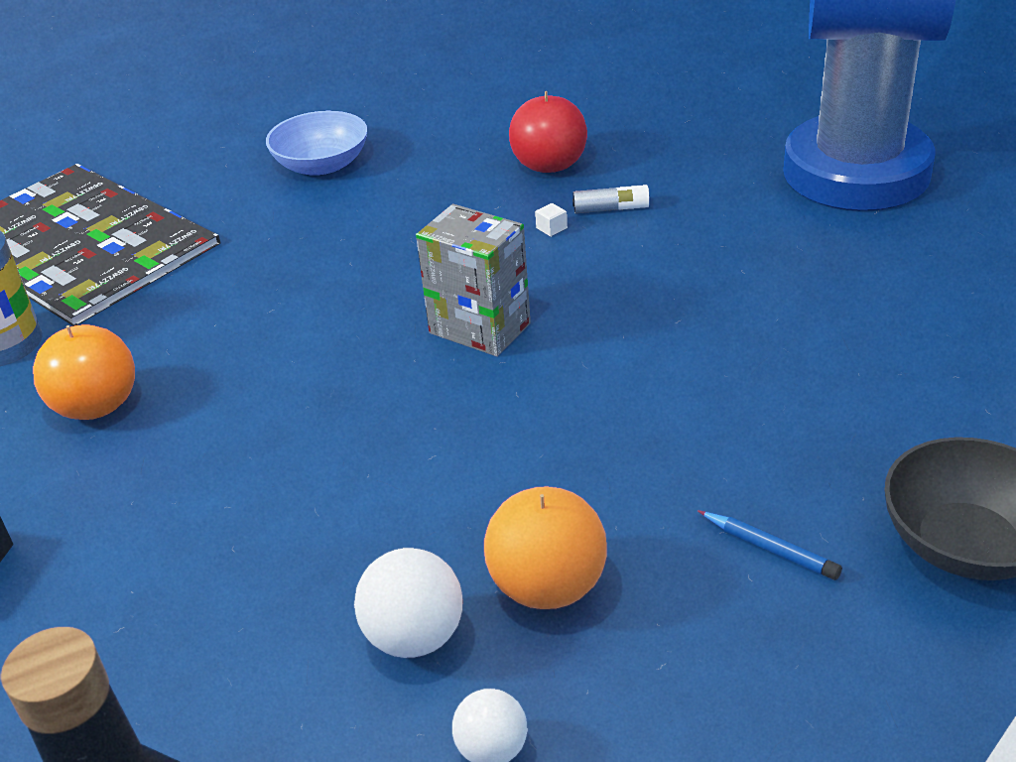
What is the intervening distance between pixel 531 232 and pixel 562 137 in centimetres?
10.7

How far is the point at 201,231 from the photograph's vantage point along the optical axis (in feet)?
3.802

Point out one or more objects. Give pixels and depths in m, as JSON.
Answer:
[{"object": "battery", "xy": [610, 198], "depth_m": 1.143}, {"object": "bowl", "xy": [957, 505], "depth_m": 0.829}]

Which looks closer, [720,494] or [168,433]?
[720,494]

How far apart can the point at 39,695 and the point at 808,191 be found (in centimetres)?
90.9

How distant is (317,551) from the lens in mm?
842

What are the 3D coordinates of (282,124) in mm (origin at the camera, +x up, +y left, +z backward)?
(266, 234, -1270)

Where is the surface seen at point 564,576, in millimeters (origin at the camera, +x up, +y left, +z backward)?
(-120, -34, -747)

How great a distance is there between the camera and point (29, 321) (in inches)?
40.80

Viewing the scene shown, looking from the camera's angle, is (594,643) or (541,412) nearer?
(594,643)

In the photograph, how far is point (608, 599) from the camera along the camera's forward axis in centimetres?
79.2

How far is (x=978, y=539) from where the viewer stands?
0.805 meters

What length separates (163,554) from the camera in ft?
2.789

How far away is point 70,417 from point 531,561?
415mm

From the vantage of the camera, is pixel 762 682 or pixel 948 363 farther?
pixel 948 363

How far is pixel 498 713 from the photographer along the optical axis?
2.234 feet

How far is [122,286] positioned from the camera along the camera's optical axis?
3.595 feet

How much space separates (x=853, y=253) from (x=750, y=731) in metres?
0.511
